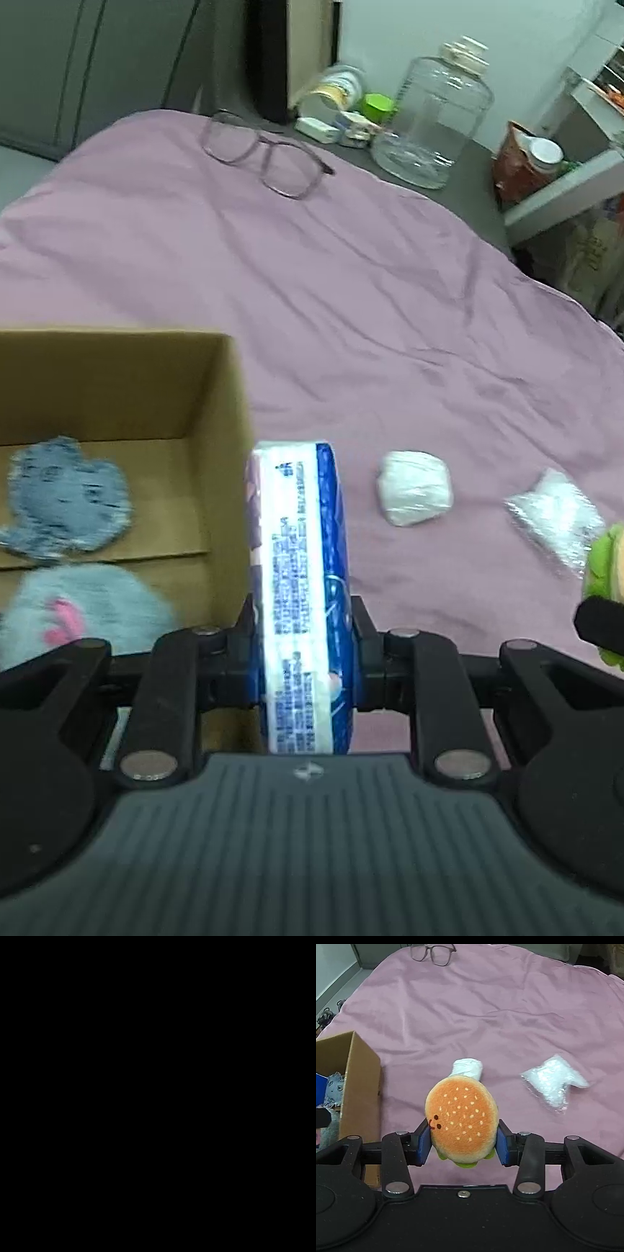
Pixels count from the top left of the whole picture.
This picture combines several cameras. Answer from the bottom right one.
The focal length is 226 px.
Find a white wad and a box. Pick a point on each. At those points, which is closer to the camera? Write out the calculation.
White wad: pixel (467, 1068), depth ≈ 30.7 cm
Box: pixel (361, 1081), depth ≈ 26.7 cm
Comparison: 26.7 < 30.7
Closer: box
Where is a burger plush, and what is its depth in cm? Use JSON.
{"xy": [462, 1114], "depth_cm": 12.1}
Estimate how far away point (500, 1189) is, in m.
0.058
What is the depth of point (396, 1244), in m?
0.036
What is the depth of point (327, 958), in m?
1.165
